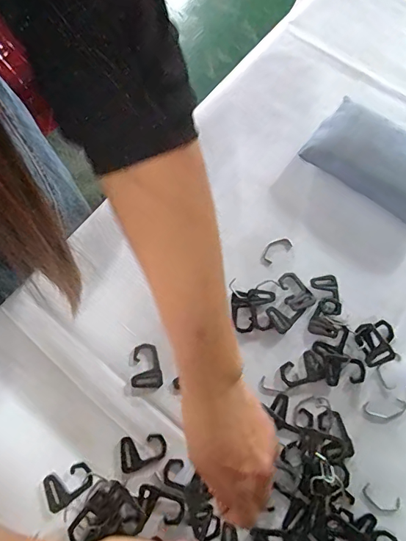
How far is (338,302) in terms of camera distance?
467mm

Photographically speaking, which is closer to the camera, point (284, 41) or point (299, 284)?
point (299, 284)

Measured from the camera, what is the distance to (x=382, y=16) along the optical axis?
59.3 centimetres

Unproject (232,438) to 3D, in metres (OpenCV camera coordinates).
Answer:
(0.021, 0.121, 0.327)

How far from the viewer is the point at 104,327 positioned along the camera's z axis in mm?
458

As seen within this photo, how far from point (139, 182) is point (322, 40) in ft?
1.556

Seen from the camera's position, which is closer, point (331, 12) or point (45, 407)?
point (45, 407)

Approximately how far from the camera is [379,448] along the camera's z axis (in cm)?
42.6

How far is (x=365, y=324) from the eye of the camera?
1.506 feet

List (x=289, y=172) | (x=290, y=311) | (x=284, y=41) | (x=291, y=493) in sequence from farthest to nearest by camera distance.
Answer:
(x=284, y=41) → (x=289, y=172) → (x=290, y=311) → (x=291, y=493)

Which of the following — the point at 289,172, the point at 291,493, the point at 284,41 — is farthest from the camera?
the point at 284,41

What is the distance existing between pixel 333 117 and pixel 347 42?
0.163 metres

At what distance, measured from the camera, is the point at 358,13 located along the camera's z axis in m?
0.605

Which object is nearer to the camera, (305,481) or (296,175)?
(305,481)

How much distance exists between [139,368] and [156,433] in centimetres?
6.1

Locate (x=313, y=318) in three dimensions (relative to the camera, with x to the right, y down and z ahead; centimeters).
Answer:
(11.6, 5.0, 46.2)

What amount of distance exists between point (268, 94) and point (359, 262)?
251mm

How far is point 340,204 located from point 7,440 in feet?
1.379

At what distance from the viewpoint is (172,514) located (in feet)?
1.332

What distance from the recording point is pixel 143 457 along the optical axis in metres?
0.421

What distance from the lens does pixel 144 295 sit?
463 mm

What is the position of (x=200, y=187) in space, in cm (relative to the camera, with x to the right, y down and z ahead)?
(-0.1, -5.3, 27.5)
